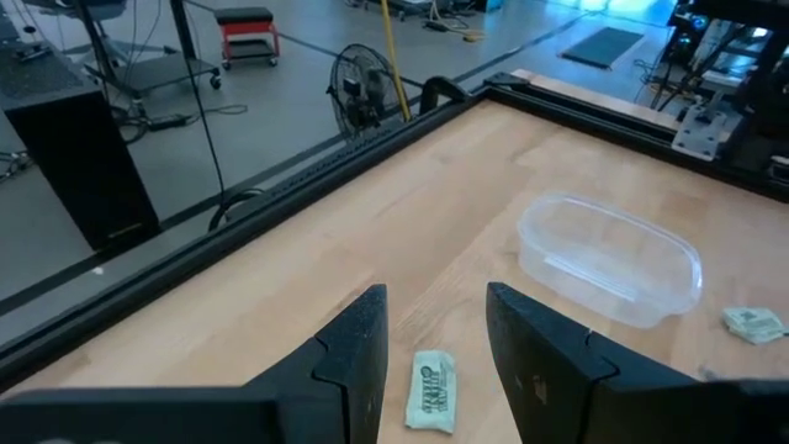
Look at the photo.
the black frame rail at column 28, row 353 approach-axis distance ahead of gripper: 5 in
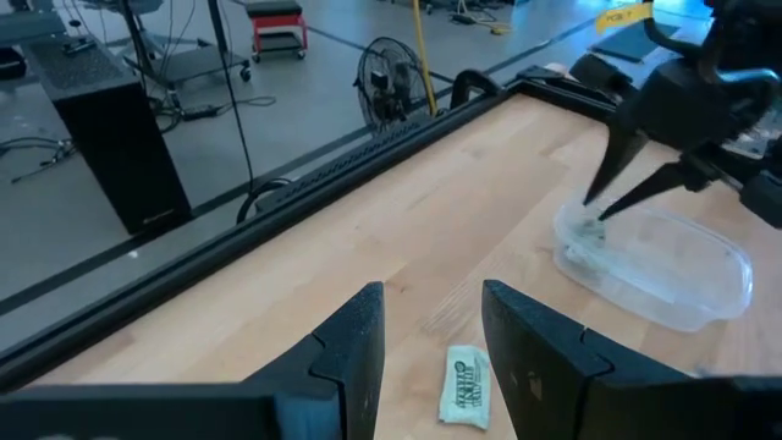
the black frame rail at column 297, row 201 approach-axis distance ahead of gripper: 11 in
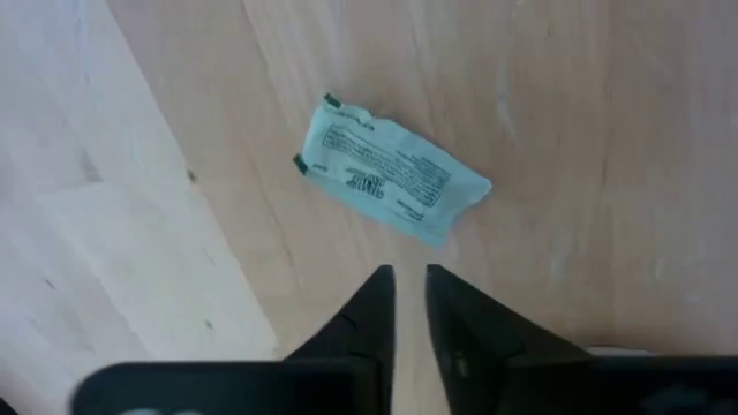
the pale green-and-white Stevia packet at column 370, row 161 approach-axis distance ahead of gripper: 1 in
